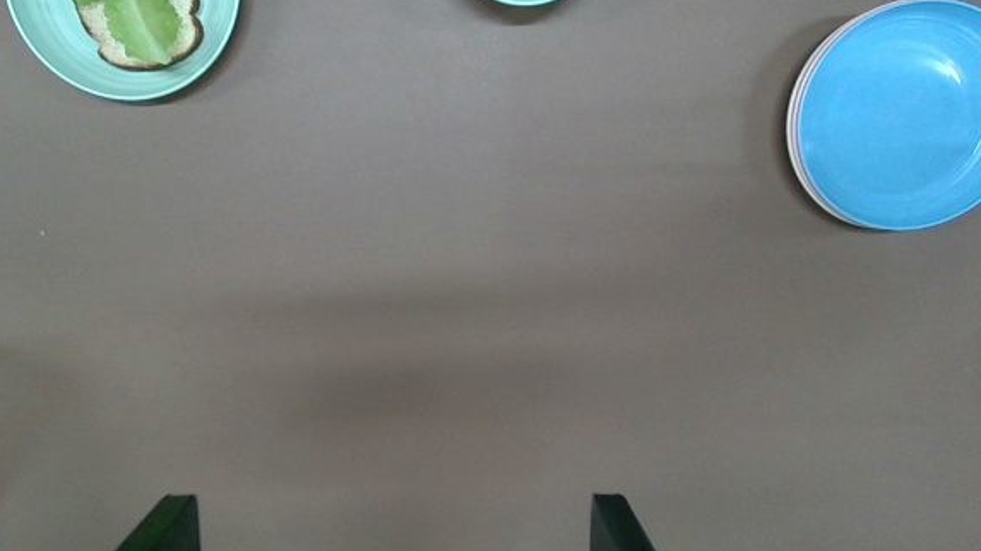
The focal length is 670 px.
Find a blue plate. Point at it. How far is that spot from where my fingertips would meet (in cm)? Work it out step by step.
Where the fingertips would meet: pixel (396, 509), depth ≈ 16.4 cm
Blue plate: pixel (884, 136), depth ≈ 59.9 cm
Ahead = object depth − fingertip depth = 59.9 − 16.4 = 43.5 cm
Right of the fingertips ≈ 41.6 cm
Down from the fingertips ≈ -17.4 cm
Straight-line distance = √(ahead² + right² + down²) = √(43.5² + 41.6² + (-17.4)²) = 62.7 cm
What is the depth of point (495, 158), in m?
0.61
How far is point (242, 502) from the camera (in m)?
0.66
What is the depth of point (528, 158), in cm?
60.7
